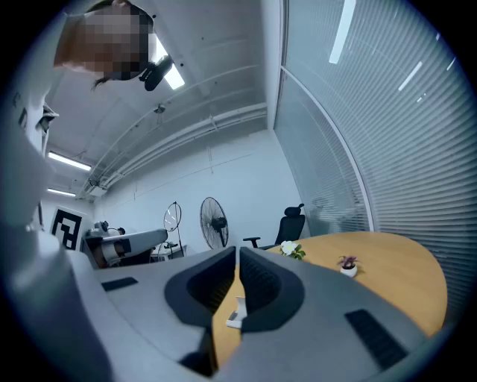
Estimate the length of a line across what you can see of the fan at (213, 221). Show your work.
Real span ≈ 36.5 cm
Endpoints: (201, 225), (226, 219)
Span in pixels = √((226 - 201)² + (225 - 219)²) = 26 px
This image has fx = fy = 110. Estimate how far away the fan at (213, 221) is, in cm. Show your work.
Distance = focal length · real span / span in pixels = 110 · 36.5 / 26 = 154.4 cm
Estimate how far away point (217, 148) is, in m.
2.317
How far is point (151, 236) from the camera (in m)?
0.134
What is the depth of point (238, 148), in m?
2.220
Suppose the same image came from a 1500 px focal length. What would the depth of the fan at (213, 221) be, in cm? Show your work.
Distance = focal length · real span / span in pixels = 1500 · 36.5 / 26 = 2105.8 cm
